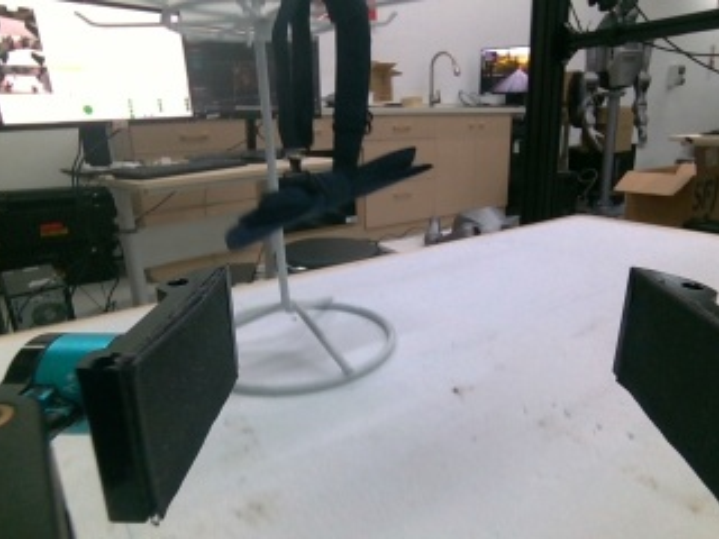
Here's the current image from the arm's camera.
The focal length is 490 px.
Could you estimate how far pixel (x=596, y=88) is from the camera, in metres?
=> 3.231 metres.
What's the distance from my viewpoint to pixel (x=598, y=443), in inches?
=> 8.9 inches.
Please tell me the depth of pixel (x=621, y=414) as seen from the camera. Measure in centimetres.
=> 24.6 centimetres.
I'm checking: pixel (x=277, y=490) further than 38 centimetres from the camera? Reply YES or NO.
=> NO.
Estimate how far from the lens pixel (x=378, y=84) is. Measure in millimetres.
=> 3386 millimetres.
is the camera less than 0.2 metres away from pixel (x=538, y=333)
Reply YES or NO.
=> NO.
